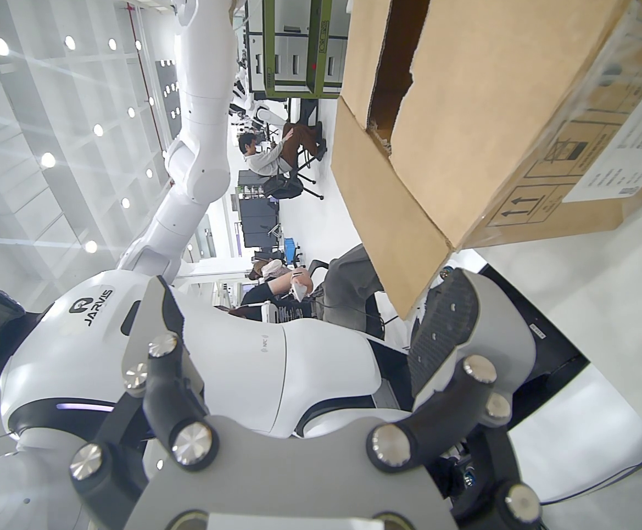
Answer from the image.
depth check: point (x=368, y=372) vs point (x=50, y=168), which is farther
point (x=50, y=168)

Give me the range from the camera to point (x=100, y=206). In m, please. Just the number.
4.37

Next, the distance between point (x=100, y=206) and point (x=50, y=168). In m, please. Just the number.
0.92

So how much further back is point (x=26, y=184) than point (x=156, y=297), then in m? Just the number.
3.20

